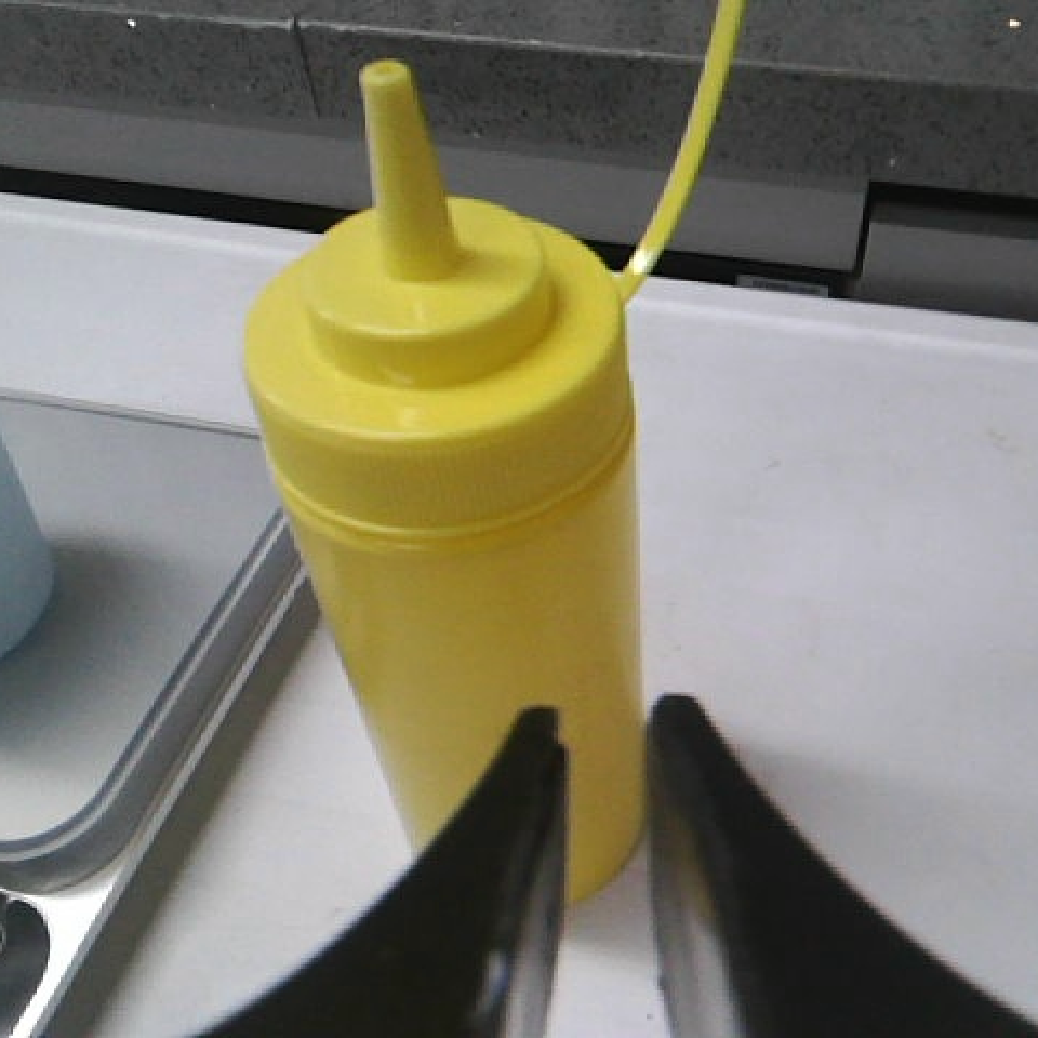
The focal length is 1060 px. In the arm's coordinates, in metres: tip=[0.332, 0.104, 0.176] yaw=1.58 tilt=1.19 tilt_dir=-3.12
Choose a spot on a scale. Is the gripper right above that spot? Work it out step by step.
Scale: at (61, 755)
Spot straight below the gripper: below the image
Error right in the image ≈ -0.143 m
Error up in the image ≈ 0.086 m
Image right, in the arm's axes = (cos(yaw), sin(yaw)) = (cos(1.58), sin(1.58)) = (-0.009, 1.000)
Image up, in the arm's axes = (-sin(yaw), cos(yaw)) = (-1.000, -0.009)
Move = error right × image right + error up × image up = -0.143 × (-0.009, 1.000) + 0.086 × (-1.000, -0.009) = (-0.085, -0.144) m
New position = tip + move = (0.332, 0.104) + (-0.085, -0.144) = (0.247, -0.040) m
Distance to move = √((-0.085)² + (-0.144)²) = 0.167 m
Lined up (within 0.02 m)? 0.167 ≥ 0.02, so no
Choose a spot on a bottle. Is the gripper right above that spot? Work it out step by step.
Bottle: at (442, 383)
Spot straight below the gripper: below the image
Error right in the image ≈ -0.025 m
Error up in the image ≈ 0.059 m
Image right, in the arm's axes = (cos(yaw), sin(yaw)) = (cos(1.58), sin(1.58)) = (-0.009, 1.000)
Image up, in the arm's axes = (-sin(yaw), cos(yaw)) = (-1.000, -0.009)
Move = error right × image right + error up × image up = -0.025 × (-0.009, 1.000) + 0.059 × (-1.000, -0.009) = (-0.059, -0.026) m
New position = tip + move = (0.332, 0.104) + (-0.059, -0.026) = (0.273, 0.078) m
Distance to move = √((-0.059)² + (-0.026)²) = 0.064 m
Lined up (within 0.02 m)? 0.064 ≥ 0.02, so no
